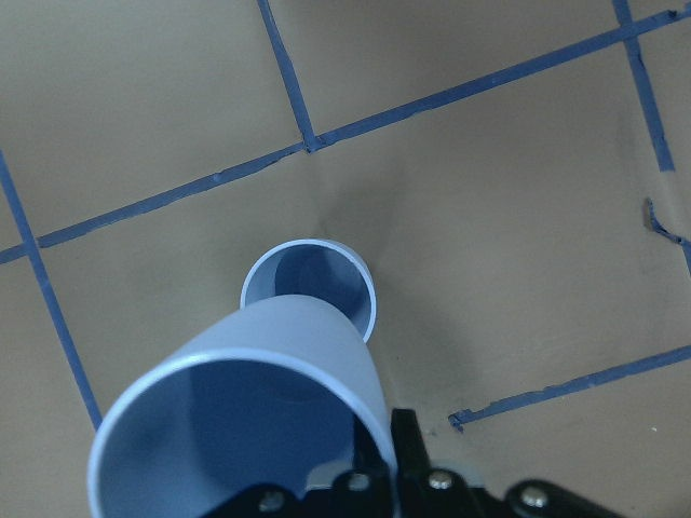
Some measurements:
### how about the spot at pixel x=39, y=157, is it farther than 22 cm from the camera
yep

### Need the closer of the spot at pixel x=321, y=317 and the spot at pixel x=260, y=41 to the camera. Reply in plain English.
That's the spot at pixel x=321, y=317.

### From the camera's point of view, is the spot at pixel x=407, y=366 or the spot at pixel x=284, y=495 farther away? Reply in plain English.
The spot at pixel x=407, y=366 is further away.

### Checking: how far is the spot at pixel x=595, y=222 from my camera right now? Roughly is fine. Reply in plain English.
Its depth is about 37 cm.

### Depth of the spot at pixel x=540, y=142 from the viewer? Roughly is fine. Reply in plain English.
36 cm, roughly.

### Based on this photo, what's the distance between the spot at pixel x=39, y=157 and the spot at pixel x=284, y=495? Roughly is fine. Reply in plain English.
I'd say 39 cm.

